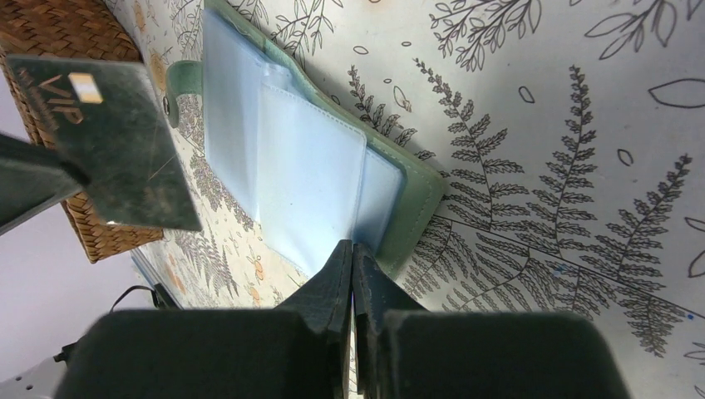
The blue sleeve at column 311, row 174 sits 5.9 in from the camera.
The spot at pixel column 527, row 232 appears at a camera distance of 3.9 in.
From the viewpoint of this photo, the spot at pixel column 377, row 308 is 3.1 in away.
